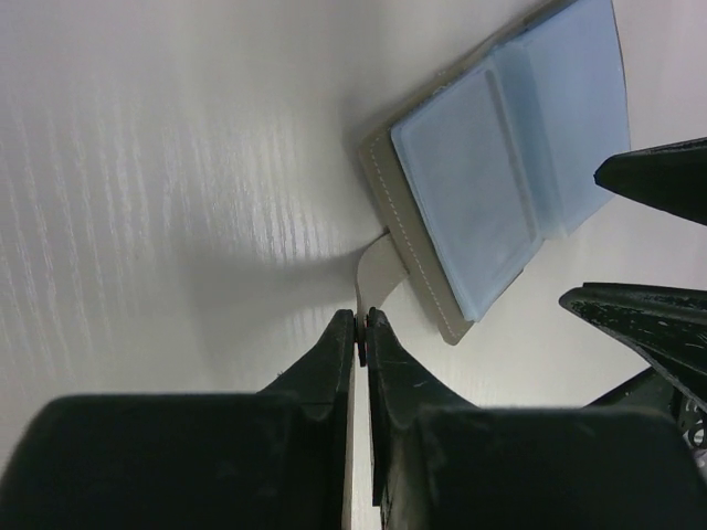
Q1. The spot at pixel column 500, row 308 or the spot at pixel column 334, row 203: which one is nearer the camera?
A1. the spot at pixel column 334, row 203

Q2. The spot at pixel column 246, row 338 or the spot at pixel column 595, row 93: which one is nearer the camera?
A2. the spot at pixel column 246, row 338

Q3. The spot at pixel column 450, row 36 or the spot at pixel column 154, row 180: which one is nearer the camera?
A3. the spot at pixel column 154, row 180

